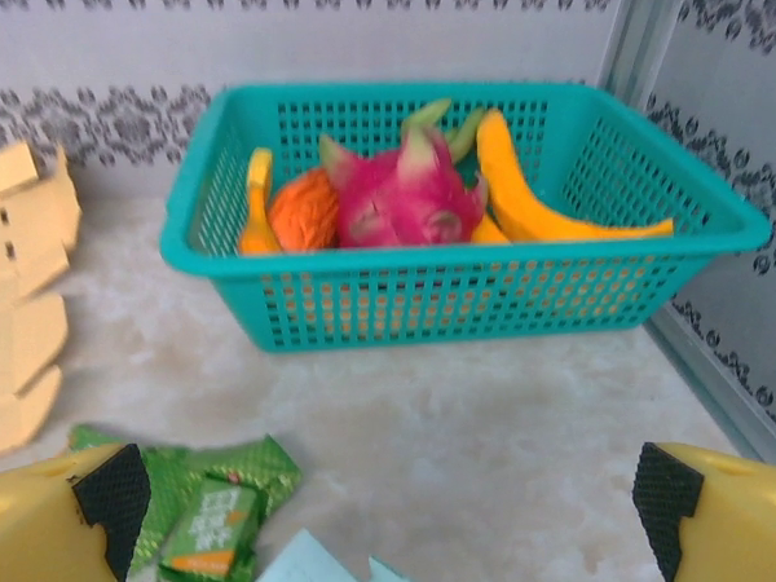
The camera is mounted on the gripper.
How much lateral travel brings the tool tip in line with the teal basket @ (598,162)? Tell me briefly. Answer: 18.4 cm to the right or so.
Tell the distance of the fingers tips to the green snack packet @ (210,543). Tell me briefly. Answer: 18.2 cm away.
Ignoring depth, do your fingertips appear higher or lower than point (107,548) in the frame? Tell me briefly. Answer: The fingertips are higher in the frame.
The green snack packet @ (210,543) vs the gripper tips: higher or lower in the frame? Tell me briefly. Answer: The green snack packet @ (210,543) is lower in the frame.
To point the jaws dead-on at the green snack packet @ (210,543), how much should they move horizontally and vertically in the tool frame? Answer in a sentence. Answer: It's 8.2 cm to the left and 13.7 cm down in the gripper's frame.
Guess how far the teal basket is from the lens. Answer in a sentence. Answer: The teal basket sits about 44.5 cm away.
